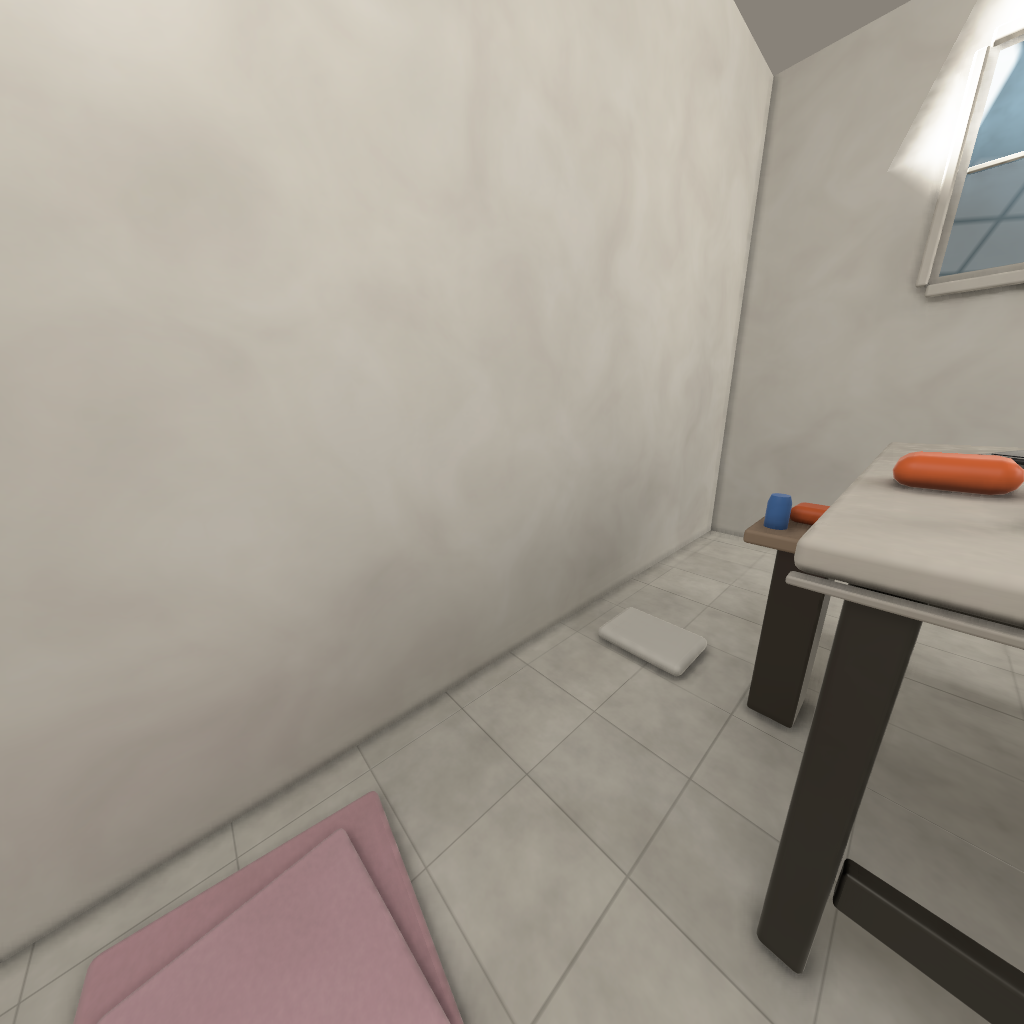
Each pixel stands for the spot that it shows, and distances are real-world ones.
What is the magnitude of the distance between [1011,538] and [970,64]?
2.578 metres

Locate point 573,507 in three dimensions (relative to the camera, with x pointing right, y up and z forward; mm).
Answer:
(259, 19, 1544)

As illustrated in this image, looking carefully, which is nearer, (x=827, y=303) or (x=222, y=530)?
(x=222, y=530)

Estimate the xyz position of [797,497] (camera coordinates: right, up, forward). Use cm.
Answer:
(178.5, 9.1, 229.3)

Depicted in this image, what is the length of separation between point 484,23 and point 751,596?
2.244 meters

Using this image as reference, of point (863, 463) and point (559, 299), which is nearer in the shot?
point (559, 299)

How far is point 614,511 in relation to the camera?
176.9cm

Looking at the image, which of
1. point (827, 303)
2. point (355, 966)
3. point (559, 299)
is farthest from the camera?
point (827, 303)

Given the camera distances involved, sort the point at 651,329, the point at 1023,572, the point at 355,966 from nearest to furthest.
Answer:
1. the point at 1023,572
2. the point at 355,966
3. the point at 651,329

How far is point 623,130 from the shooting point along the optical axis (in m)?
1.303

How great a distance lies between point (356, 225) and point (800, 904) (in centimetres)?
151.8

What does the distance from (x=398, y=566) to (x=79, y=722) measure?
0.642 meters

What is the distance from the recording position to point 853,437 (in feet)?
6.713

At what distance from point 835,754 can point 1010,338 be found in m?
2.327

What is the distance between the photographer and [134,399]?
637mm

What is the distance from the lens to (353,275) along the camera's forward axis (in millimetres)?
825

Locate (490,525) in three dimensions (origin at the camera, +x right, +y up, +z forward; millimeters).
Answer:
(-73, -46, 1250)

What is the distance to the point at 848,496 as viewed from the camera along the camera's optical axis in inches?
24.86

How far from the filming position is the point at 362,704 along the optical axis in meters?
1.056

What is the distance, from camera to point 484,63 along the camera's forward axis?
92.8 centimetres

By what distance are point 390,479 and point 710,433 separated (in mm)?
2164

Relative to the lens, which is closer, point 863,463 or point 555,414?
point 555,414

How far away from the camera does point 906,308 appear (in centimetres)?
180.7
